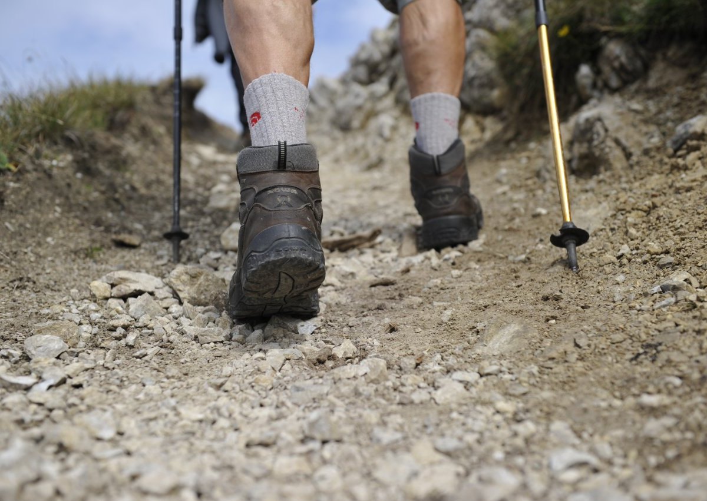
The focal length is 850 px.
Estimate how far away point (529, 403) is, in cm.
94.2
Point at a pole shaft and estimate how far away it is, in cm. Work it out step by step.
Position in the image: (552, 120)
Edge pixels: (538, 0), (568, 221)
Span in pixels = sqrt((568 - 538)**2 + (221 - 0)**2) = 223 px
True span ~ 34.7 cm
Depth = focal length * true span / span in pixels = 850 * 34.7 / 223 = 132.3 cm
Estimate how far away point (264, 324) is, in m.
1.21
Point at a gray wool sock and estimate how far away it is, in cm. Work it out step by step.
Position in the image: (276, 109)
Edge pixels: (273, 73), (279, 140)
Span in pixels = sqrt((279 - 273)**2 + (140 - 73)**2) = 67 px
True span ~ 9.1 cm
Depth = focal length * true span / span in pixels = 850 * 9.1 / 67 = 115.4 cm
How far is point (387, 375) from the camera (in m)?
1.03
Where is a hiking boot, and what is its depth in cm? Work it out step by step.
Position in the image: (278, 233)
Edge pixels: (273, 314), (283, 141)
Span in pixels = sqrt((283 - 273)**2 + (314 - 141)**2) = 173 px
True span ~ 22.5 cm
Depth = focal length * true span / span in pixels = 850 * 22.5 / 173 = 110.5 cm
